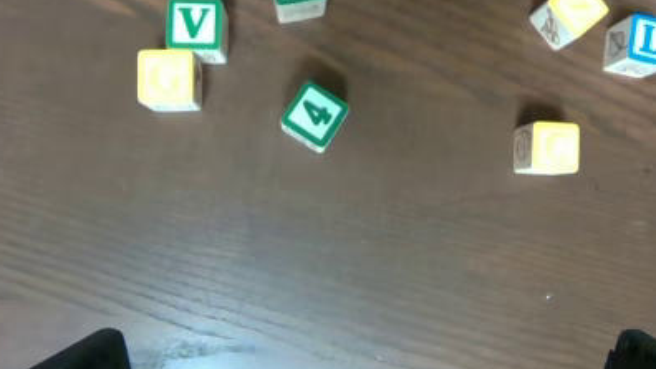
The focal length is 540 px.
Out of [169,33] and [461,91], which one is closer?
[169,33]

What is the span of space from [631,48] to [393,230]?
0.188 meters

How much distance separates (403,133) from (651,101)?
17.5 centimetres

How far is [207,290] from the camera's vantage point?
0.333 metres

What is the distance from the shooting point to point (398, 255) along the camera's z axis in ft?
1.114

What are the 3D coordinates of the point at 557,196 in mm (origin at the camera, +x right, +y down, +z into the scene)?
(152, 8, 346)

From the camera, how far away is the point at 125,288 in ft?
1.086

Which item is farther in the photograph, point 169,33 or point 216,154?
point 216,154

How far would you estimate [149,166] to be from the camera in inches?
13.15

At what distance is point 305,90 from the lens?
1.016ft

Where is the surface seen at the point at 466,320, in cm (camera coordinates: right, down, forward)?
(8.9, 8.6, 34.0)

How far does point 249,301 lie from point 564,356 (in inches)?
8.09

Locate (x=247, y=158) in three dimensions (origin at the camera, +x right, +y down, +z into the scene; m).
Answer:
(-0.049, -0.017, 0.337)

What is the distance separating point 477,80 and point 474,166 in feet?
0.186

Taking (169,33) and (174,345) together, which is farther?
(174,345)

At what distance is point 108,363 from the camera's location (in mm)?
93

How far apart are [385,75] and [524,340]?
0.633 ft

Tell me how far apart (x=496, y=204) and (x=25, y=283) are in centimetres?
29.0

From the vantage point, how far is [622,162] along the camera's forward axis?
1.143ft

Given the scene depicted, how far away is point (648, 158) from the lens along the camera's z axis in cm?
34.9

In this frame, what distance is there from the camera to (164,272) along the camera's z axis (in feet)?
1.091
